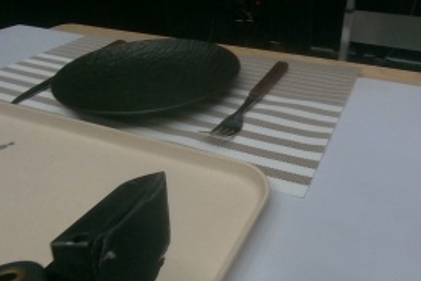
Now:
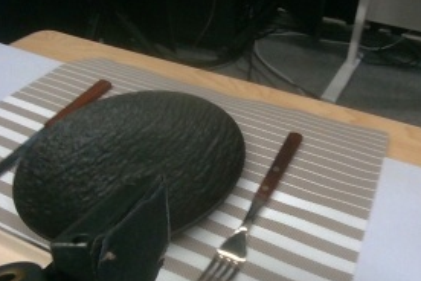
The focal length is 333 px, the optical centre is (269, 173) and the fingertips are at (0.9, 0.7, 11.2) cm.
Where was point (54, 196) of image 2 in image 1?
[83, 97]
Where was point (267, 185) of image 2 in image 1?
[258, 87]
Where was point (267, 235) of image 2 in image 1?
[258, 116]
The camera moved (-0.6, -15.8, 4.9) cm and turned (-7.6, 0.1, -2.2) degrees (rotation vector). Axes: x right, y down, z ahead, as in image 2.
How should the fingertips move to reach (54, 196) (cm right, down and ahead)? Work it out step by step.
Same point in image 1: (83, 97)
Lens distortion: small
With the camera's turn undone = (83, 97) rotated by (7.6, -0.1, 2.2) degrees = (78, 41)
Shift in y = 41 - 196 = -155 px
Pixels from centre = 41 - 173 = -132 px
Depth = (focal length · move down - pixels from centre · move ahead) / shift = (333 · (-15.8) - (-132) · 4.9) / (-155) = (-5261.4 - (-646.8)) / (-155) = -4614.6 / (-155) = 29.8 cm
Right of the camera ≈ -19.5 cm
Down from the camera ≈ 2.0 cm
From the fingertips = (right, down, depth) - fingertips = (-19.5, 2.0, 29.8) - (0.9, 0.7, 11.2) = (-20.4, 1.3, 18.6) cm
Between the fingers? no
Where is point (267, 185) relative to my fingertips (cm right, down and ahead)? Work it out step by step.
Same point in image 1: (258, 87)
Lens distortion: small
With the camera's turn undone = (258, 87) rotated by (7.6, -0.1, 2.2) degrees = (261, 38)
Shift in y = 38 - 185 = -147 px
Pixels from centre = 38 - 173 = -135 px
Depth = (focal length · move down - pixels from centre · move ahead) / shift = (333 · (-15.8) - (-135) · 4.9) / (-147) = (-5261.4 - (-661.5)) / (-147) = -4599.9 / (-147) = 31.3 cm
Right of the camera = (x - centre x) · depth / focal length = (267 - 269) · 31.3 / 333 = -0.2 cm
Down from the camera = (y - centre y) · depth / focal length = (185 - 173) · 31.3 / 333 = 1.1 cm
From the fingertips = (right, down, depth) - fingertips = (-0.2, 1.1, 31.3) - (0.9, 0.7, 11.2) = (-1.1, 0.4, 20.1) cm
Between the fingers? no
